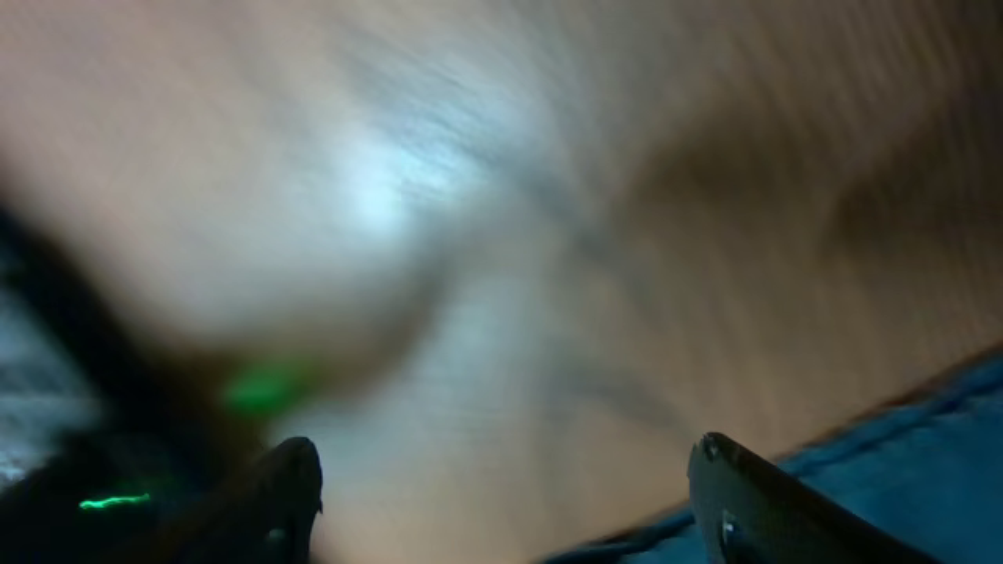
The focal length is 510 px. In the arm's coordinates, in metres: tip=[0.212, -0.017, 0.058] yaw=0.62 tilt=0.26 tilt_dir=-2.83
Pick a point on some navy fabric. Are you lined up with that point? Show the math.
Navy fabric: at (911, 469)
Where the gripper would land: (556, 314)
Error right in the image ≈ 0.105 m
Error up in the image ≈ -0.036 m
Image right, in the arm's axes = (cos(yaw), sin(yaw)) = (cos(0.62), sin(0.62)) = (0.814, 0.581)
Image up, in the arm's axes = (-sin(yaw), cos(yaw)) = (-0.581, 0.814)
Move = error right · image right + error up · image up = 0.105 · (0.814, 0.581) + (-0.036) · (-0.581, 0.814) = (0.106, 0.032) m
Target = tip + move = (0.212, -0.017) + (0.106, 0.032) = (0.318, 0.015) m
Distance to move = √(0.106² + 0.032²) = 0.111 m
Lined up (within 0.02 m)? 0.111 ≥ 0.02, so no
